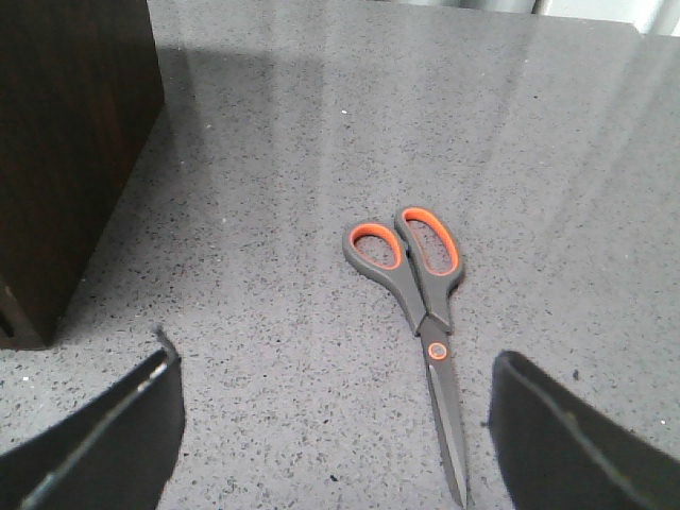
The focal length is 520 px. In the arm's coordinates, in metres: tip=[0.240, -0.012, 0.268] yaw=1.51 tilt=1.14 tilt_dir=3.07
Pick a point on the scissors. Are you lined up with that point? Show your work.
Scissors: at (421, 289)
Where the gripper would land if it went straight down: below the picture
Gap right in the picture ≈ 0.054 m
Gap up in the picture ≈ 0.152 m
Picture right, in the arm's axes = (cos(yaw), sin(yaw)) = (cos(1.51), sin(1.51)) = (0.061, 0.998)
Picture up, in the arm's axes = (-sin(yaw), cos(yaw)) = (-0.998, 0.061)
Move = gap right * picture right + gap up * picture up = 0.054 * (0.061, 0.998) + 0.152 * (-0.998, 0.061) = (-0.148, 0.063) m
Goal = tip + move = (0.240, -0.012) + (-0.148, 0.063) = (0.092, 0.051) m
Distance to move = sqrt((-0.148)^2 + 0.063^2) = 0.161 m
Lined up (within 0.02 m)? 0.161 >= 0.02, so no
